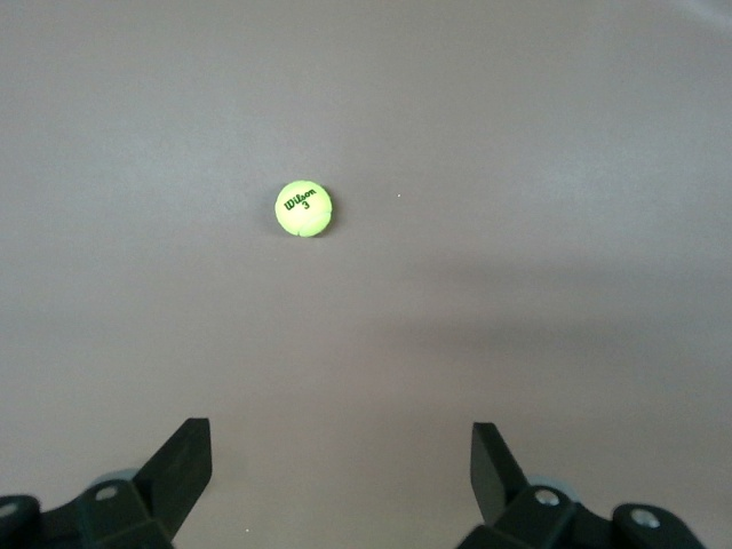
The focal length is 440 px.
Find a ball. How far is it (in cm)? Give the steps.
Location: (303, 206)
Endpoints: (275, 208), (332, 208)
Span in pixels = 332 - 275 = 57 px
Real span: about 6.9 cm
Distance from the camera = focal length * real span / span in pixels = 440 * 6.9 / 57 = 53.3 cm
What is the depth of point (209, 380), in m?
0.62
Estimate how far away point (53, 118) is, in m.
0.56
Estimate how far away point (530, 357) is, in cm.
62.1
